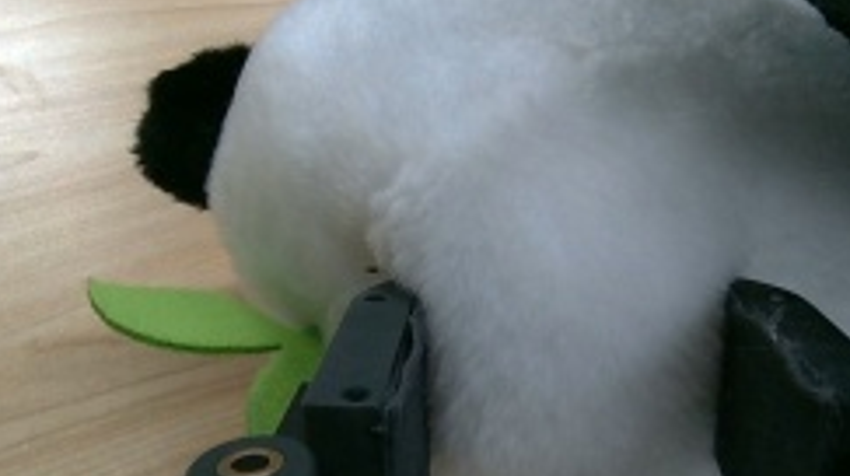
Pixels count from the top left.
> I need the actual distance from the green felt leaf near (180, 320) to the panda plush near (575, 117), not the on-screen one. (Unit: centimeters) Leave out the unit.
7.9
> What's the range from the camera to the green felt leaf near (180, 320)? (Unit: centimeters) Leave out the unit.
13.3
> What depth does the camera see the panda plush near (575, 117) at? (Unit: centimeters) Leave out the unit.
9.6
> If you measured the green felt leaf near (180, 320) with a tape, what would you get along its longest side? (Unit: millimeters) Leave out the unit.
36
